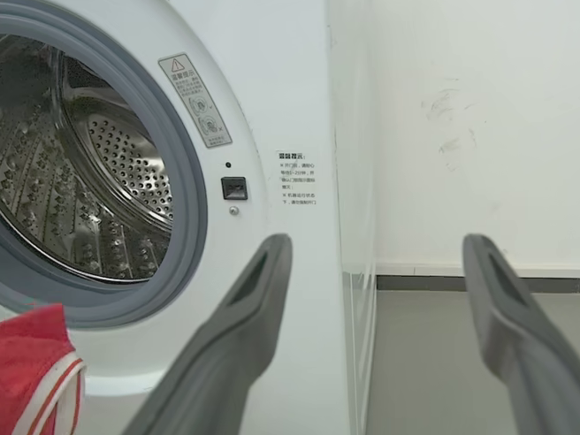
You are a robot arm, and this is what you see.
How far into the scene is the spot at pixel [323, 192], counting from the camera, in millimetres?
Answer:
386
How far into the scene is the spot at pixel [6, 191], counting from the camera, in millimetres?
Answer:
769
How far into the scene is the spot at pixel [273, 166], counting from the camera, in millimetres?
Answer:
386
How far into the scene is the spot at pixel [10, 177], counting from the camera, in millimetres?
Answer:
781
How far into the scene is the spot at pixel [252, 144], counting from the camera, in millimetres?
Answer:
404
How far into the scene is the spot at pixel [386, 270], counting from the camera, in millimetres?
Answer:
1079
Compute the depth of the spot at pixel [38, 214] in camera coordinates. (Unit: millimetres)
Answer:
810
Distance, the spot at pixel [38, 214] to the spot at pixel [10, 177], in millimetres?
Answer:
72
